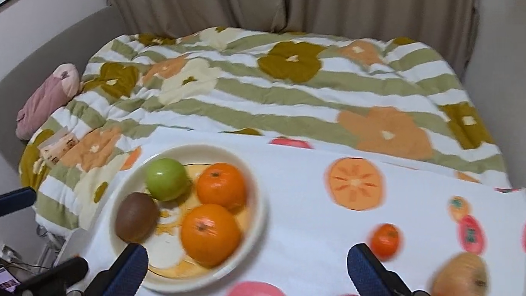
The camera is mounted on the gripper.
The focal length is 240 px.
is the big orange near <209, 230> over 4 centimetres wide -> Yes
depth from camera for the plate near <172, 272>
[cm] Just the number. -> 23.9
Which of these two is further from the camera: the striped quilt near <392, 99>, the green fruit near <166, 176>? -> striped quilt
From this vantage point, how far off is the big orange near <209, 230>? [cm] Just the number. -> 21.3
